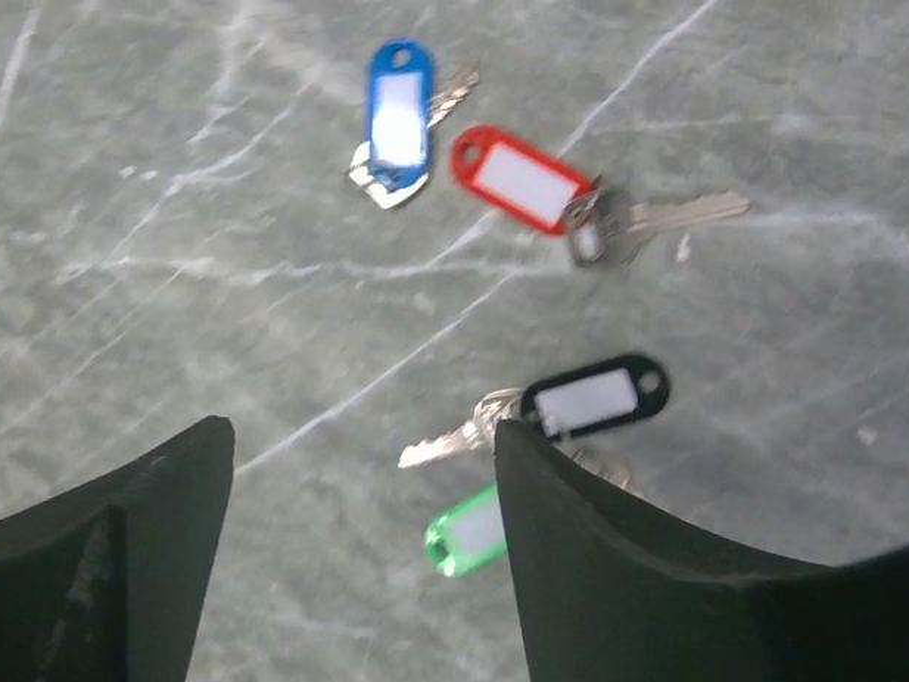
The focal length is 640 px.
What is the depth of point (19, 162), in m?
0.271
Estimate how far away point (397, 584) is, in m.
0.248
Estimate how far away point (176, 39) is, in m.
0.238
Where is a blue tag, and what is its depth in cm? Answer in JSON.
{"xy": [401, 67], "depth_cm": 21.2}
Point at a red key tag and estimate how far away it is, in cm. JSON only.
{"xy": [522, 180], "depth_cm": 20.5}
